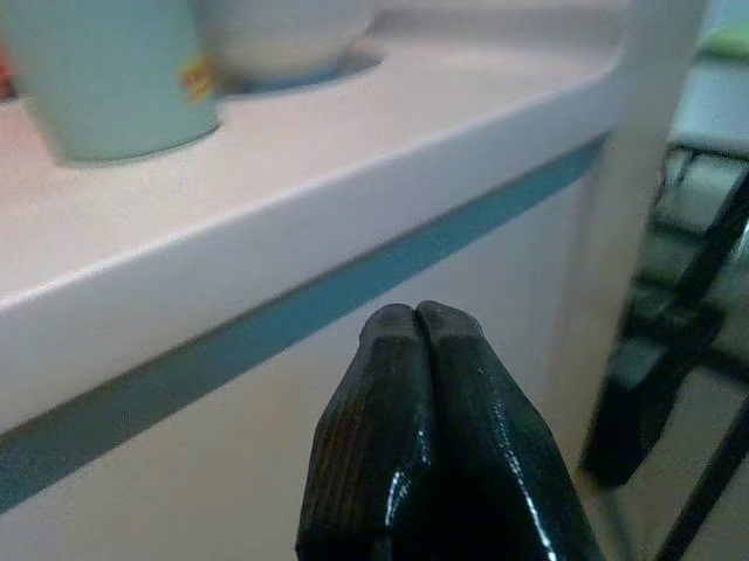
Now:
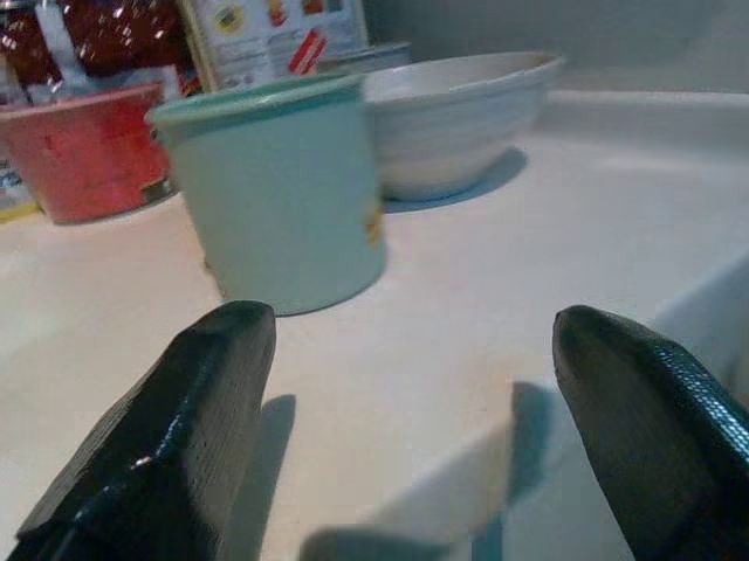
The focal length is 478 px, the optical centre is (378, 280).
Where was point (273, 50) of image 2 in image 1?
out of view
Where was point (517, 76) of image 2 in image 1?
out of view
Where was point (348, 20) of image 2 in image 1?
out of view
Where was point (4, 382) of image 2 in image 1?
out of view
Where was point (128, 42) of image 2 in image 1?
out of view
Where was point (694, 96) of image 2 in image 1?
out of view
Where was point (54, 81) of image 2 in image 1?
out of view
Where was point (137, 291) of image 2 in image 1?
[4, 159]
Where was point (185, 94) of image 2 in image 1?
out of view
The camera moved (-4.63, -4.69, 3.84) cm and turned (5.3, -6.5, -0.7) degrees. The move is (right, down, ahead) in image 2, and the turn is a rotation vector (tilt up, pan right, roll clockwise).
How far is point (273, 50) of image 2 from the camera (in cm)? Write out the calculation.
Same point in image 1: out of view, so can't triangulate
Depth ~ 41.5 cm
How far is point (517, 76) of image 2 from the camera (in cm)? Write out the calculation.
Same point in image 1: out of view, so can't triangulate
Depth ~ 22.2 cm
